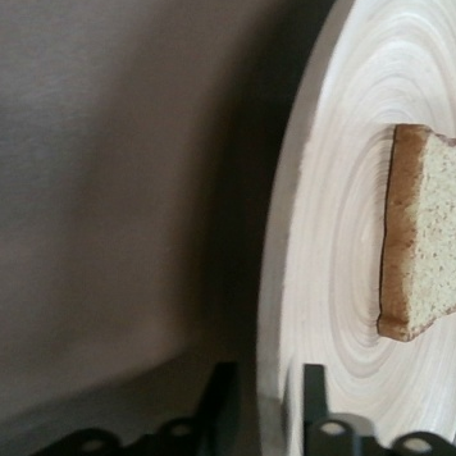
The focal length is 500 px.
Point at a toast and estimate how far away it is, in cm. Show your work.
Pixel: (451, 233)
Endpoints: (439, 317), (454, 139)
Apparent span = √((454 - 439)² + (317 - 139)²) = 179 px
Physical span ≈ 10.7 cm
Depth = focal length × physical span / apparent span = 500 × 10.7 / 179 = 29.9 cm
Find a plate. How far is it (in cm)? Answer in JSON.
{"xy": [400, 65], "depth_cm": 24.4}
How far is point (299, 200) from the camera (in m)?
0.138
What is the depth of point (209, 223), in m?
0.167
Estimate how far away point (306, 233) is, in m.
0.186
